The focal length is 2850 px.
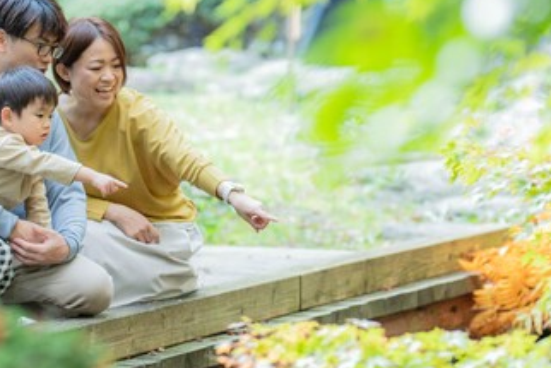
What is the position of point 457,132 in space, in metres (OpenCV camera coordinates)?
(0.66, -0.19, 10.30)

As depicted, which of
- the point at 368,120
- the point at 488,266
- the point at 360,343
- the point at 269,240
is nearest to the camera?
the point at 368,120

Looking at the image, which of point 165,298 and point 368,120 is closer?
point 368,120

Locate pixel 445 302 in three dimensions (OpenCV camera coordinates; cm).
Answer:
(77, 53, 1295)

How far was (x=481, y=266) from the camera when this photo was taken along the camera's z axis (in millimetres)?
12851

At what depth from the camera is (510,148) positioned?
35.8ft

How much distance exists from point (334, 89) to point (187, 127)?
23.7 meters

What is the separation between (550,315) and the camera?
10.9 meters

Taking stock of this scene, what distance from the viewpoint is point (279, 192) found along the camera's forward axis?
22.4 m

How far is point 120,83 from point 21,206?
852mm

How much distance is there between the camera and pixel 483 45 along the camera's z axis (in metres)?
3.70

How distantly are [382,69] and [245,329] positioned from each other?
255 inches

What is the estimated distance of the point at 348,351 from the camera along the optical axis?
7.52m

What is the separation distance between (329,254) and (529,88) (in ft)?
20.3

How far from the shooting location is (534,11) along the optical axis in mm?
4084

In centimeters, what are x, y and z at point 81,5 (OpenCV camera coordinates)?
(-239, -219, 3504)

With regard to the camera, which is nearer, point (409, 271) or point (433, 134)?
point (433, 134)

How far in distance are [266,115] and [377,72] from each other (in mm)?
25154

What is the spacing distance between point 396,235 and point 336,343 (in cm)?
1152

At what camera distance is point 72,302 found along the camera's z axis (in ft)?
29.9

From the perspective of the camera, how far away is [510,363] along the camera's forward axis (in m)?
7.47

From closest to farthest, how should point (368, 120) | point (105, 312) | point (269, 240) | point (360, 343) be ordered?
point (368, 120) → point (360, 343) → point (105, 312) → point (269, 240)

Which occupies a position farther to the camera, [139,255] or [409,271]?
[409,271]
